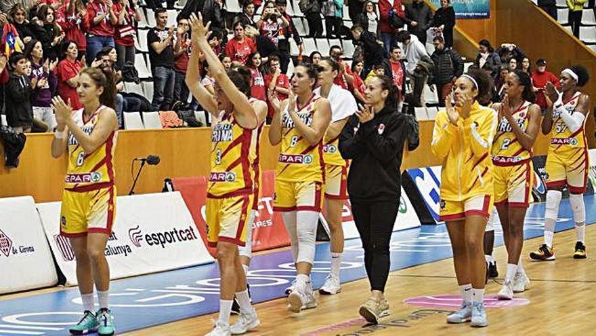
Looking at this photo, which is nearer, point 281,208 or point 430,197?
point 281,208

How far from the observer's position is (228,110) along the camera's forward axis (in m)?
7.67

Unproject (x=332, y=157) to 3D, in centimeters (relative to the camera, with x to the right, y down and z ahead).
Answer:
(33, -11, 978)

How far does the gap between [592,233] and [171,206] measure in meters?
5.98

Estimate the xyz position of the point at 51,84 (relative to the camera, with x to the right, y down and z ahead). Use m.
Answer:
(-3.20, -1.08, 13.12)

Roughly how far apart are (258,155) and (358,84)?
8.39m

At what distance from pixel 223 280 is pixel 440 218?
1.99m

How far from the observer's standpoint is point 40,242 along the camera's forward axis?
1082 cm

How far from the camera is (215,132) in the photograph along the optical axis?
777 centimetres

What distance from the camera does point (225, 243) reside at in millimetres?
7449

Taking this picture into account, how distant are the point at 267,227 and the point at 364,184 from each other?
5.60 metres

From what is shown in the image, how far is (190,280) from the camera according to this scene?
10.9 metres

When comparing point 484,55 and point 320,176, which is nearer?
point 320,176

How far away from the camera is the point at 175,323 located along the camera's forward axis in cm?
836

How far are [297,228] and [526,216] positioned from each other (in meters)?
8.26

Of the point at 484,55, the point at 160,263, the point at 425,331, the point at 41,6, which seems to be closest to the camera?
the point at 425,331

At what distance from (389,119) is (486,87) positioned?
34.6 inches

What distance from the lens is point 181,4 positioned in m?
18.4

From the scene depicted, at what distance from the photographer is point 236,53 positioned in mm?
16094

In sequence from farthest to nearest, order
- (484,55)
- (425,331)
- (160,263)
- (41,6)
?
(484,55)
(41,6)
(160,263)
(425,331)

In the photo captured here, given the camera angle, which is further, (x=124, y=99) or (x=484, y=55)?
(x=484, y=55)

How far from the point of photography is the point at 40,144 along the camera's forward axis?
12.0 metres

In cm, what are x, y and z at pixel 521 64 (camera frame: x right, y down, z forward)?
(496, -229, 2242)
